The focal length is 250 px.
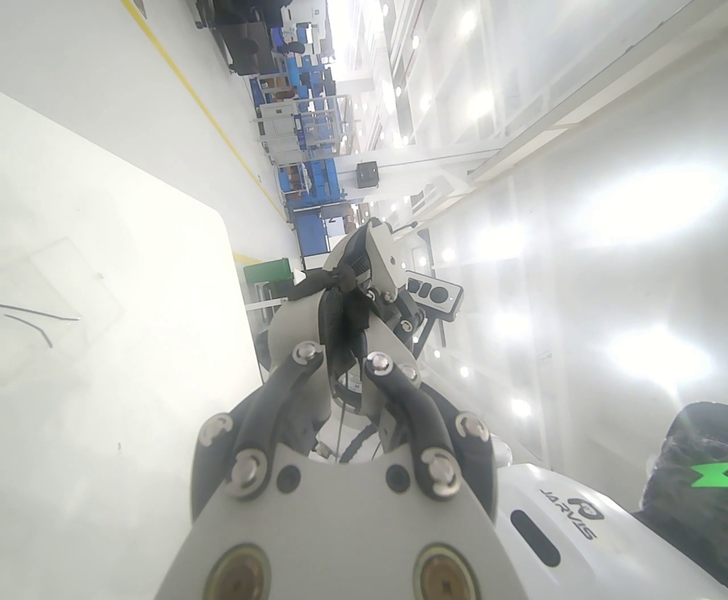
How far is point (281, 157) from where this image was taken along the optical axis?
16.964 ft

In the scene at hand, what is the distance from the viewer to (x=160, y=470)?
348 mm

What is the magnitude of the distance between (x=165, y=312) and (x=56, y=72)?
145.4 cm

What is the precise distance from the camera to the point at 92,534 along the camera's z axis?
25.1 cm

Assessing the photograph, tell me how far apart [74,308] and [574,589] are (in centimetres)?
61.7

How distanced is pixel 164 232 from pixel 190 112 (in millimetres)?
2514

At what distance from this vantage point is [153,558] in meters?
0.31

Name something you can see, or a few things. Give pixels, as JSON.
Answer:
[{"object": "clear sheet", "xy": [68, 295]}]

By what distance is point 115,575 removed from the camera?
10.40 inches

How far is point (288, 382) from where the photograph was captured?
0.283 ft

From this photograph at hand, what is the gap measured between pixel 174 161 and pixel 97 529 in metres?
2.24

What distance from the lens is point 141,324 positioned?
369 millimetres

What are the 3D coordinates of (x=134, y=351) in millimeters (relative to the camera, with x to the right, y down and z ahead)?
(-295, 74, 347)

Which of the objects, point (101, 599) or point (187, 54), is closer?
point (101, 599)

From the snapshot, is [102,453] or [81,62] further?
[81,62]

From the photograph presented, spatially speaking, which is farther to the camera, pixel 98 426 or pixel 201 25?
pixel 201 25

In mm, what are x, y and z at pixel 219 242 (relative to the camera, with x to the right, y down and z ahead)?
(-360, -152, 698)

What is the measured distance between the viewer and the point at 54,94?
1.02 meters
